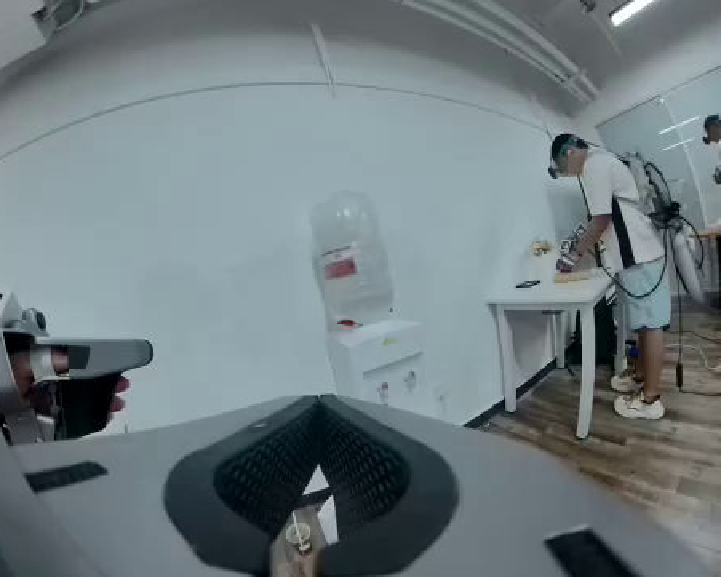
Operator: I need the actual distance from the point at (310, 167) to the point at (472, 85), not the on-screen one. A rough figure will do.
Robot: 73 inches
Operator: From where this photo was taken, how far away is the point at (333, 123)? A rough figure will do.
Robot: 45 inches
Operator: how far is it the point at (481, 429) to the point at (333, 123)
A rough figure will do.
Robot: 80 inches
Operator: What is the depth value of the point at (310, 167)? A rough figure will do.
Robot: 43 inches
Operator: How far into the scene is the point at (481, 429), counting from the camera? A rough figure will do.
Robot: 54 inches
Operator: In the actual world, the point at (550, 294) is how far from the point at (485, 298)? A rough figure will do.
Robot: 15 inches
